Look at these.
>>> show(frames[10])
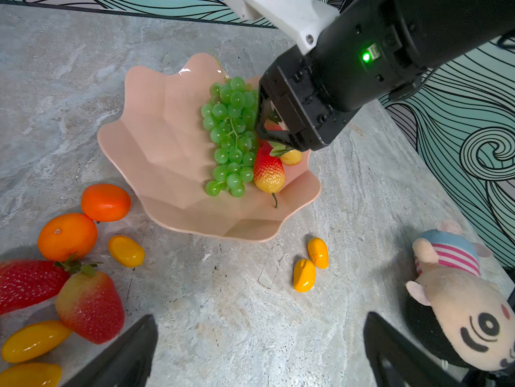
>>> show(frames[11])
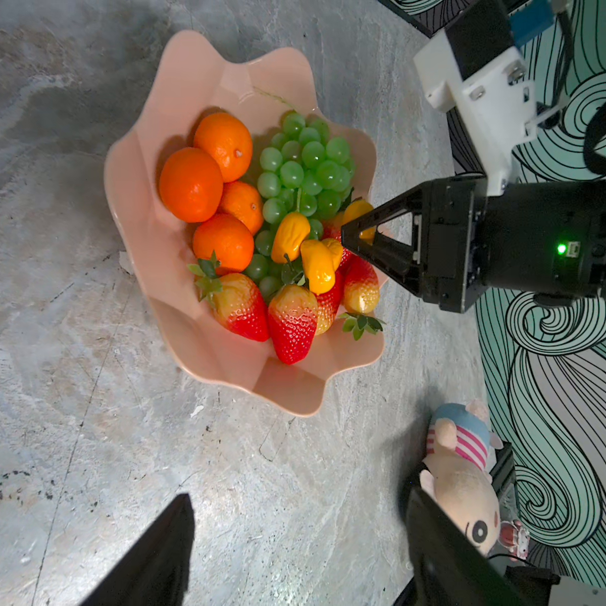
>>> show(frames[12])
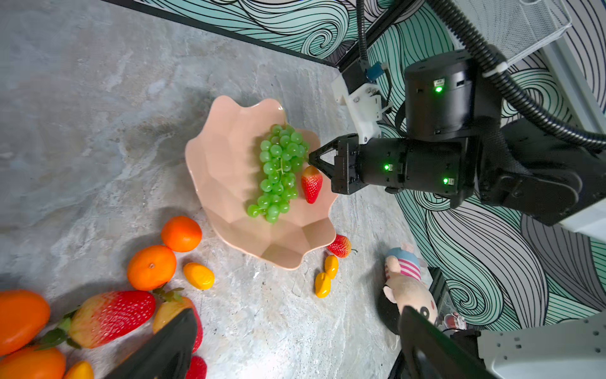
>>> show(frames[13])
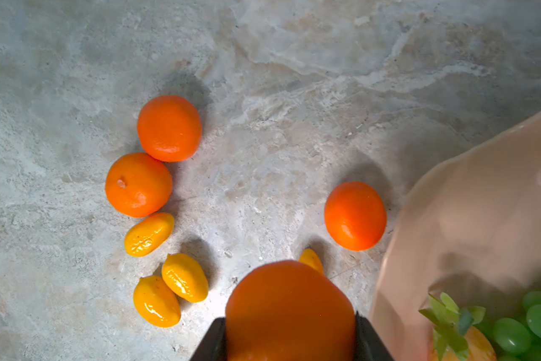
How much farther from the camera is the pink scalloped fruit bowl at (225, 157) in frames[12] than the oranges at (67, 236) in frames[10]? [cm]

12.4 centimeters

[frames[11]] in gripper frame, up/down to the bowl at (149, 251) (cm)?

up 2.7 centimeters

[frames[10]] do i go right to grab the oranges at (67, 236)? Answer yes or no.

no

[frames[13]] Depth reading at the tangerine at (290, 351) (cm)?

about 7.7 centimeters

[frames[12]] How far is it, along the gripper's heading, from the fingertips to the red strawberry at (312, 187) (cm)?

about 26.6 centimeters

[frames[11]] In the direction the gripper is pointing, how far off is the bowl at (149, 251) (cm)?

about 13.4 centimeters

